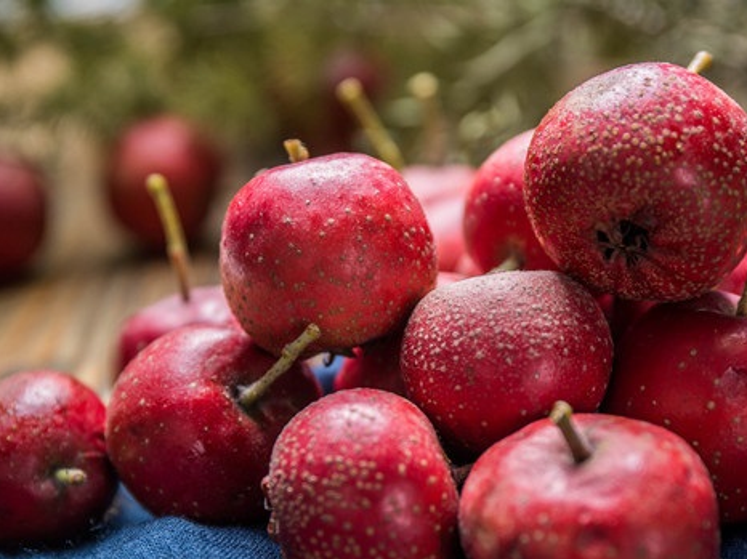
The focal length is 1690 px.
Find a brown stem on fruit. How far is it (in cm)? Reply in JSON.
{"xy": [172, 233], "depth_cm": 19.9}
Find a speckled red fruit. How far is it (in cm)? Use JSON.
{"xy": [741, 398], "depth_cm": 15.5}
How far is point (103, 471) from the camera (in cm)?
17.4
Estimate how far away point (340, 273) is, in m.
0.160
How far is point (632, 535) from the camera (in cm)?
13.9
